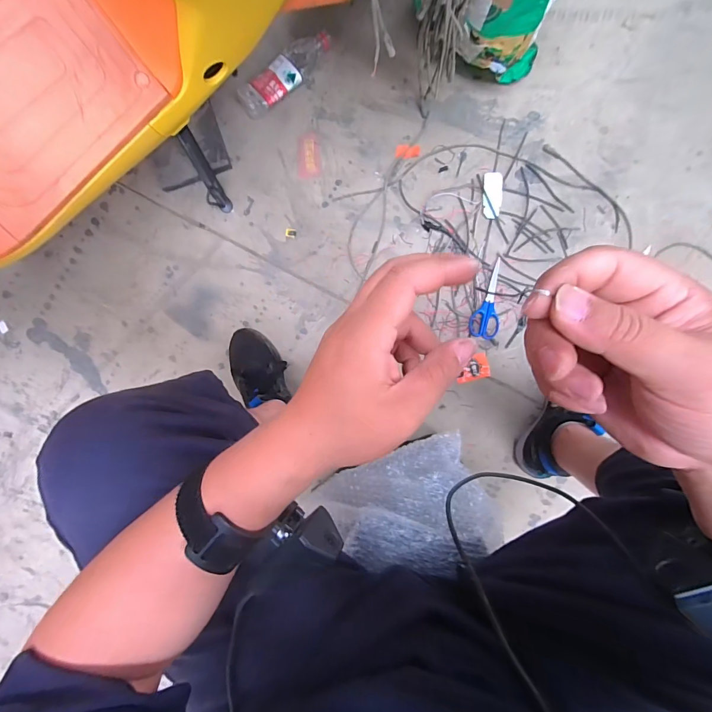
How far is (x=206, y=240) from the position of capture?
78.4 centimetres

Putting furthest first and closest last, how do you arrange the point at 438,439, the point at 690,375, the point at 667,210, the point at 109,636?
the point at 667,210
the point at 438,439
the point at 109,636
the point at 690,375

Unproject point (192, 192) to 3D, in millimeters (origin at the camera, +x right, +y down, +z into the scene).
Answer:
(-354, -353, 780)

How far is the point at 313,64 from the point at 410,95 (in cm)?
21.2

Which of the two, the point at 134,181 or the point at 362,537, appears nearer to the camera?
the point at 362,537

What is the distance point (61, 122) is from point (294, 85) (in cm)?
42.3

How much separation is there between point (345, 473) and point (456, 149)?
2.224 feet

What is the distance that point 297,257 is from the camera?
0.763m

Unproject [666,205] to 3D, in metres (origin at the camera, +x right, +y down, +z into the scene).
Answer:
(0.629, -0.306, 0.732)

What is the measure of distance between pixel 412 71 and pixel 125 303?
778 millimetres

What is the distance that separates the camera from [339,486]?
0.567 meters

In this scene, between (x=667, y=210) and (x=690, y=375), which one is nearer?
(x=690, y=375)

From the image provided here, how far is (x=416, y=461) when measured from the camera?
1.820 feet

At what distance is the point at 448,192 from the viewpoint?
752 mm

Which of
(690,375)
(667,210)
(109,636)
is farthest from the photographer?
(667,210)

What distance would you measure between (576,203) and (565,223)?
0.048m

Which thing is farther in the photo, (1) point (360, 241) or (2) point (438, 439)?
(1) point (360, 241)

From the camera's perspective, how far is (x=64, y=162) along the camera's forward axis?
55.5 cm

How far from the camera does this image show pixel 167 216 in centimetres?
78.2

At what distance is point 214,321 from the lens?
2.553ft

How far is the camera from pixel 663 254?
736 millimetres

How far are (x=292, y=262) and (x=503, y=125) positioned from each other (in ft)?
1.705

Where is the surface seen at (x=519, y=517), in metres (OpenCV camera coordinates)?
(0.338, 0.334, 0.748)
